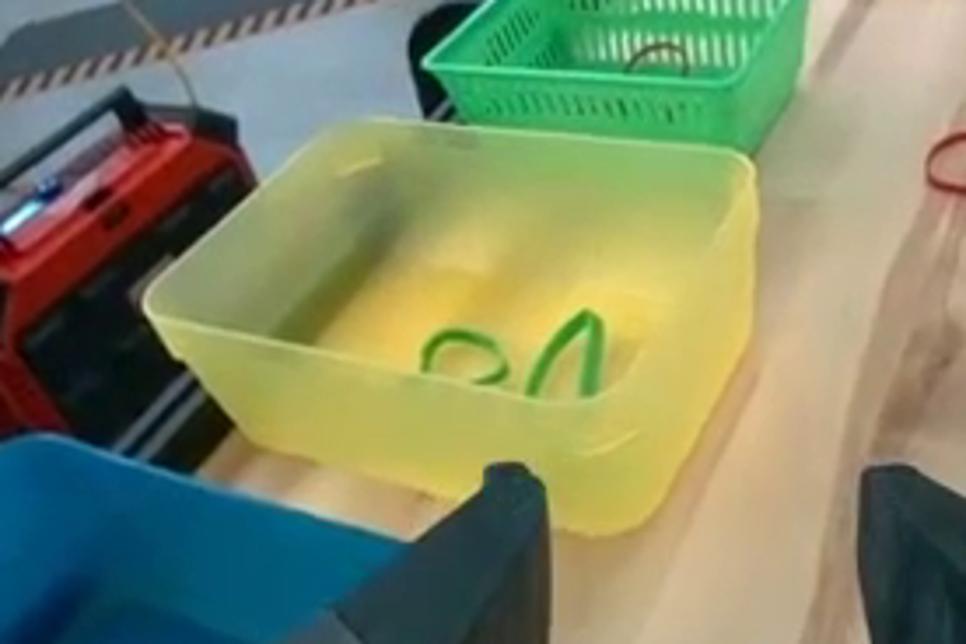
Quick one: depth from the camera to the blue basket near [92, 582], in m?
0.359 metres.
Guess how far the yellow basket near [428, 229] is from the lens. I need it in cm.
47.1 centimetres.
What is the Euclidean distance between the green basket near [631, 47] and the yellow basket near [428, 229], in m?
0.162 metres.
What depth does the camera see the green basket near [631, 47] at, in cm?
56.7 centimetres.
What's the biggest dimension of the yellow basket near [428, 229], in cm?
20.4 centimetres.
